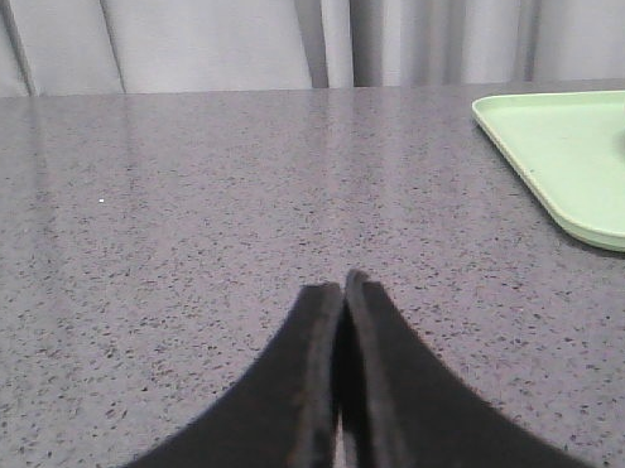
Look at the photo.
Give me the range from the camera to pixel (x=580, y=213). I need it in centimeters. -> 34.3 centimeters
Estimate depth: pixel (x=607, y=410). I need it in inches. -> 8.4 inches
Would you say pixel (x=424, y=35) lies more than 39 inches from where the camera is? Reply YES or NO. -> NO
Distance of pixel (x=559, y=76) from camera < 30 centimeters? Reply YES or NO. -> NO
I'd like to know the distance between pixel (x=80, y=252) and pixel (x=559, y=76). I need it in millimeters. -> 513 millimeters
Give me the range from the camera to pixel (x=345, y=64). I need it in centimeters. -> 61.0 centimeters
